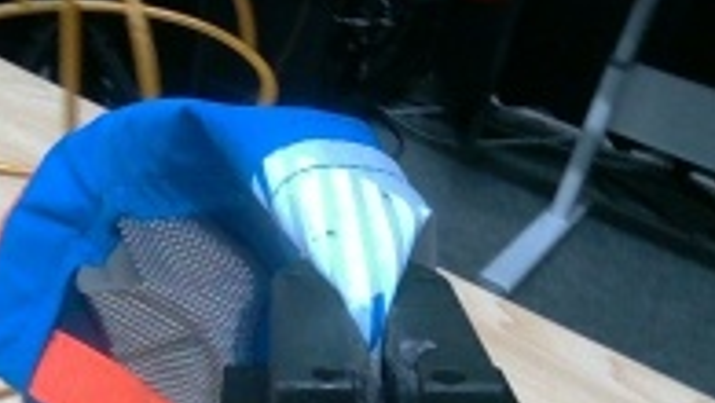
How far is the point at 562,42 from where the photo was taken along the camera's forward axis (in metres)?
2.130

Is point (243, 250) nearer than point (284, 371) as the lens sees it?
No

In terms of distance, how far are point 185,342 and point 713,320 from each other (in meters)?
1.708

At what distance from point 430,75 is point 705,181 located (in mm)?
768

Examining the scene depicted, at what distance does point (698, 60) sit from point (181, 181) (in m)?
1.827

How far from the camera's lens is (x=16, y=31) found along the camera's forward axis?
5.505 feet

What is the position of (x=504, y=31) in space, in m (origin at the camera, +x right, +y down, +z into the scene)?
(0.290, -0.340, 1.700)

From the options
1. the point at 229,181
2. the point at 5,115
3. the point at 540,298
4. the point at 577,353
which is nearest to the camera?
the point at 229,181

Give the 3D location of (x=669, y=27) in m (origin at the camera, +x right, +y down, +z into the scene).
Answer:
(0.643, -0.357, 1.788)

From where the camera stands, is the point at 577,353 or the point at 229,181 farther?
the point at 577,353

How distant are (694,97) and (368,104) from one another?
831 mm

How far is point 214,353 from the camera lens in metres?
0.151

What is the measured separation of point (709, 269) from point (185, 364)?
1870 millimetres

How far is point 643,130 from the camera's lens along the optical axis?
67.74 inches

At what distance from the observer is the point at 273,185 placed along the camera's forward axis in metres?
0.128

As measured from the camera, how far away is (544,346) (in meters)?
0.521

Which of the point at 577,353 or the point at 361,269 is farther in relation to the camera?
the point at 577,353

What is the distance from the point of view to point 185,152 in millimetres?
151

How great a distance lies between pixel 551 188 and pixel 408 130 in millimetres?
396

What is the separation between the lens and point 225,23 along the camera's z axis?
1604 mm

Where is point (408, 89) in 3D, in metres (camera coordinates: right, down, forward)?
(0.135, -0.307, 2.308)

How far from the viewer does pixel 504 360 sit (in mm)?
501

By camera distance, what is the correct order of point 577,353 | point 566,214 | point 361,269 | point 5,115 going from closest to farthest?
point 361,269 → point 577,353 → point 5,115 → point 566,214
